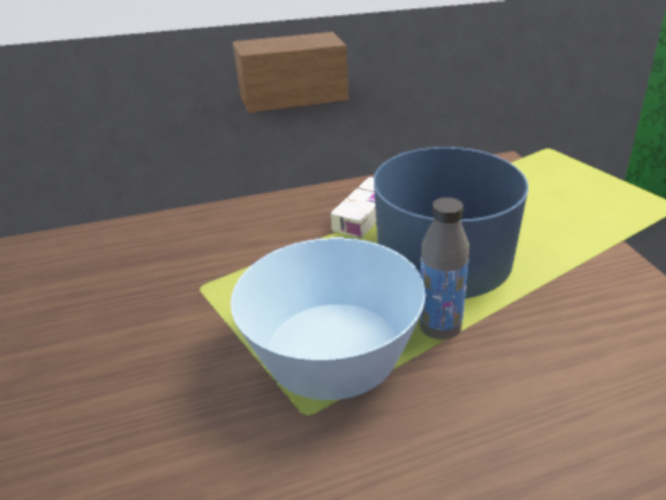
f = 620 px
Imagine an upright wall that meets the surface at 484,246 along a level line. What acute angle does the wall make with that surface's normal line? 87 degrees
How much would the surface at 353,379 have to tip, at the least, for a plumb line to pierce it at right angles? 71 degrees
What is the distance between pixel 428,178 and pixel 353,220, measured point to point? 11.9 centimetres
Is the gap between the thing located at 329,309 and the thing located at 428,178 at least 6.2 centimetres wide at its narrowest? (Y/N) N
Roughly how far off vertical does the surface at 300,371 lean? 17 degrees
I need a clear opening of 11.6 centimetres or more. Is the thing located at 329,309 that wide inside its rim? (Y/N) Y
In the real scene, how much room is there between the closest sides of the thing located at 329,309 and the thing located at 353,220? 13.5 centimetres
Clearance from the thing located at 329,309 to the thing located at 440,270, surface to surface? 0.5 centimetres
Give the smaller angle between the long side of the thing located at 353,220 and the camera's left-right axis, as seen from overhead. 60 degrees
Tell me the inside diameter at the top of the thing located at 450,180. 18.5 centimetres
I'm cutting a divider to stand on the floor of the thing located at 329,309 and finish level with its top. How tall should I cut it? 7.8 centimetres
